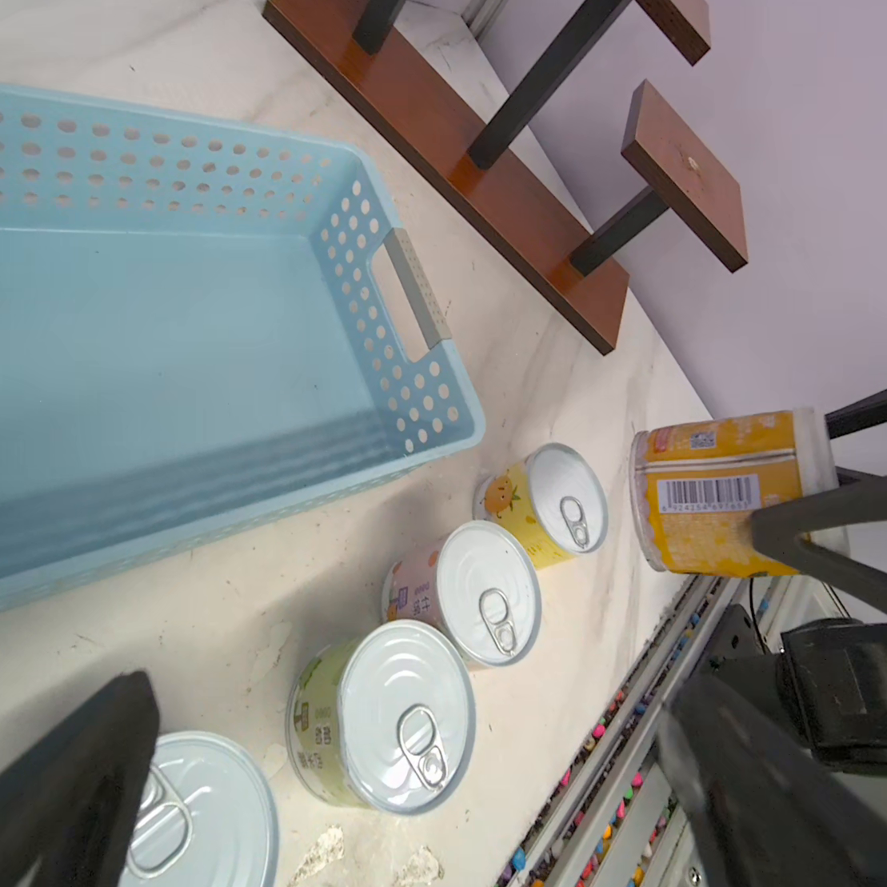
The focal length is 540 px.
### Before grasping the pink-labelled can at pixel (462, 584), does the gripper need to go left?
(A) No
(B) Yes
A

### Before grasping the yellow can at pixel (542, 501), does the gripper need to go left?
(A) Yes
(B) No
B

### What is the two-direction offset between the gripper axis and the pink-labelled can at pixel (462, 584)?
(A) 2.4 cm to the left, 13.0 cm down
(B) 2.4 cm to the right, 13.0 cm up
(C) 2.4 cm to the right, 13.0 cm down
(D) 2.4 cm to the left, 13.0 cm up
C

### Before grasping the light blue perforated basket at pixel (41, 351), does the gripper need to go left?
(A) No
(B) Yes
B

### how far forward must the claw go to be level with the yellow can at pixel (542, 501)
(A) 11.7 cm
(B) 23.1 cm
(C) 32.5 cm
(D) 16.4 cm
B

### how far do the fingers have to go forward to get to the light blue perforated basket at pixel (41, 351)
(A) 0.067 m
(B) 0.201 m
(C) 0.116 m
B

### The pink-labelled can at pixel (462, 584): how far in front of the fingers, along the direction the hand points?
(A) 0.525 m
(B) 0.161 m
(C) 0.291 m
B

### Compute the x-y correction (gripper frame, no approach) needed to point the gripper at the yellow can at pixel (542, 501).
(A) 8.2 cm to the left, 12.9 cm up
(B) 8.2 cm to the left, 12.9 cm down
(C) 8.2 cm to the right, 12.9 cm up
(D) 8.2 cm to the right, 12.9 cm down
D

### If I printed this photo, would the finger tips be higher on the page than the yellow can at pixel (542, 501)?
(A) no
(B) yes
A

